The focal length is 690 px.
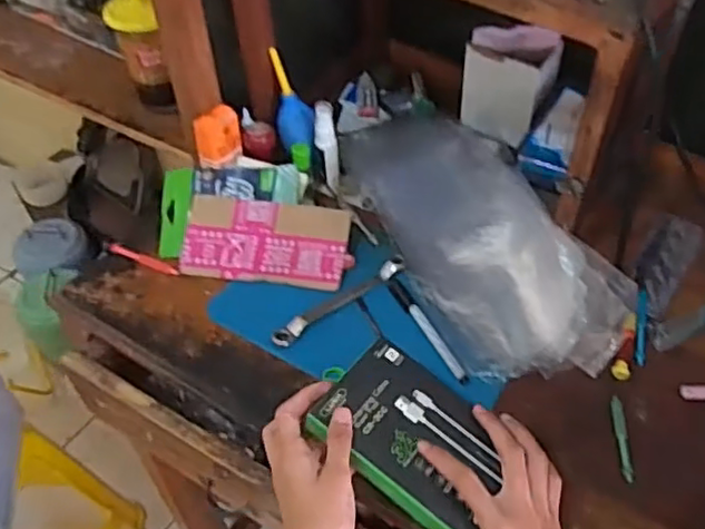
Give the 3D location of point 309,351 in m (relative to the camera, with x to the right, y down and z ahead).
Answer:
(-0.040, 0.083, 0.663)

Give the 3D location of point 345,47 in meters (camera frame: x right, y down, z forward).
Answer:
(-0.007, -0.286, 0.917)

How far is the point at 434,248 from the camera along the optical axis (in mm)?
733

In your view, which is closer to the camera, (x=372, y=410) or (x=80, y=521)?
(x=372, y=410)

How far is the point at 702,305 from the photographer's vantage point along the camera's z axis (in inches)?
26.38

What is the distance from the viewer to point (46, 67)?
96.1 cm

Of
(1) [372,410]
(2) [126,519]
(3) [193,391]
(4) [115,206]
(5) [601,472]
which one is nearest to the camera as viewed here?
(1) [372,410]

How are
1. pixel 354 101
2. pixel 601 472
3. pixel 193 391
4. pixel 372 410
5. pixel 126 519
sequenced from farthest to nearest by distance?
1. pixel 126 519
2. pixel 354 101
3. pixel 193 391
4. pixel 601 472
5. pixel 372 410

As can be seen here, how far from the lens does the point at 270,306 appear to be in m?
0.699

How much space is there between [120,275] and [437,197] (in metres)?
0.346

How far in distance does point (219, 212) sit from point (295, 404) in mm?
310

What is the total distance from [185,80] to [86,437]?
922 mm

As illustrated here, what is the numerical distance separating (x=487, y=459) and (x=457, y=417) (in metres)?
0.039

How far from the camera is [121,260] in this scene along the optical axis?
744mm

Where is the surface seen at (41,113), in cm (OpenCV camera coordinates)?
(-89.2, -43.8, 212.3)

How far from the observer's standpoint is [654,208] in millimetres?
764

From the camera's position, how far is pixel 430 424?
0.504m

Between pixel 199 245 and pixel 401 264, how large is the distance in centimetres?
21.1

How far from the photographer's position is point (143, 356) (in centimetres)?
68.6

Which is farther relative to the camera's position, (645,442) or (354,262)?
(354,262)

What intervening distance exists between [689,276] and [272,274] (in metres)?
0.450

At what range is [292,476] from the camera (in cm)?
46.0

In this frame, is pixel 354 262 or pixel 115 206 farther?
pixel 115 206
